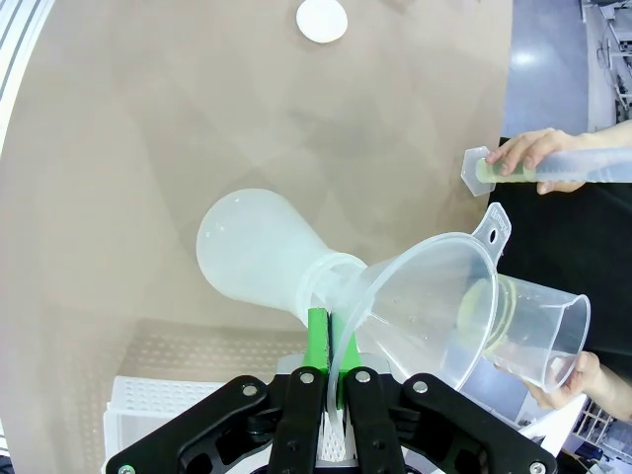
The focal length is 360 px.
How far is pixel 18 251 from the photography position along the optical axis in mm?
232

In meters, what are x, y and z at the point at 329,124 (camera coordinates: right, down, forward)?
(0.012, -0.121, 0.355)

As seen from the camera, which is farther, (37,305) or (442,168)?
(442,168)

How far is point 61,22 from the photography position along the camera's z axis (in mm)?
211

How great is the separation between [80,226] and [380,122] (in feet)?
1.064

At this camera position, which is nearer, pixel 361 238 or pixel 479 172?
pixel 361 238

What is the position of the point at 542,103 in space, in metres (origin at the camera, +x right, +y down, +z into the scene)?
(1.650, -1.024, 2.128)

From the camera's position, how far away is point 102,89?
247 millimetres

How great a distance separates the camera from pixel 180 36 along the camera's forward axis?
26.8 centimetres

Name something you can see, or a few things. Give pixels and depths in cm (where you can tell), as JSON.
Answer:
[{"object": "clear plastic funnel", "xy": [425, 306]}, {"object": "tall clear measuring cylinder", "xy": [573, 167]}, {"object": "frosted conical flask", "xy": [252, 252], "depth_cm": 25.1}, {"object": "clear plastic beaker", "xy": [543, 331]}]

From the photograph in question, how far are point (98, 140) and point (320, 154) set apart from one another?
0.214m

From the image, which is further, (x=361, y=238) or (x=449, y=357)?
(x=361, y=238)

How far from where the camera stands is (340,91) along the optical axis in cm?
35.4

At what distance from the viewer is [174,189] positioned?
0.295 meters

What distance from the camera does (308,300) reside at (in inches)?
7.13

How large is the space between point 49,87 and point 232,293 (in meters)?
0.249

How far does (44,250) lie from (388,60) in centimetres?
40.6

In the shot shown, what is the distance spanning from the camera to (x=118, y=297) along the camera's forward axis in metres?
0.285
